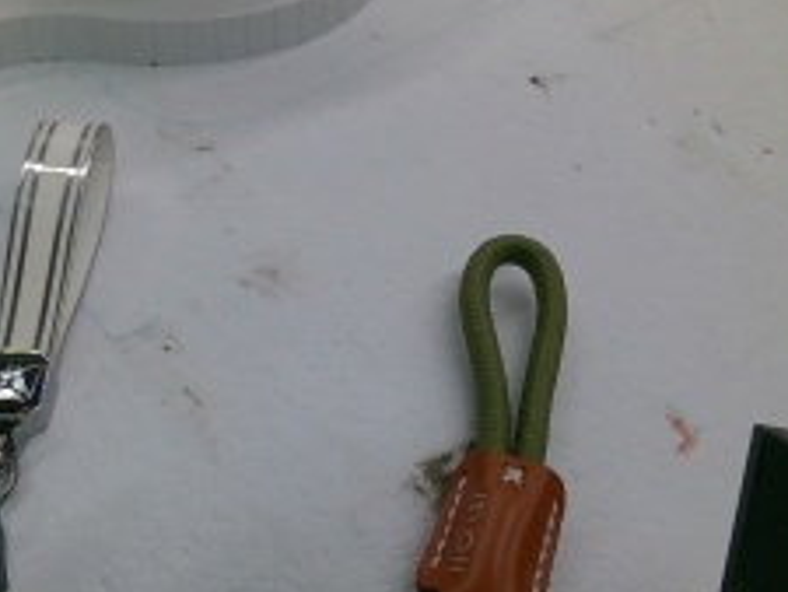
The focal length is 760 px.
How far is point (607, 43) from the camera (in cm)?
26.5
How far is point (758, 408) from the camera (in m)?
0.180
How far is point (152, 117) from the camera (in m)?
0.233
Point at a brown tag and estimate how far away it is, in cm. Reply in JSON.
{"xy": [495, 534], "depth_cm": 14.5}
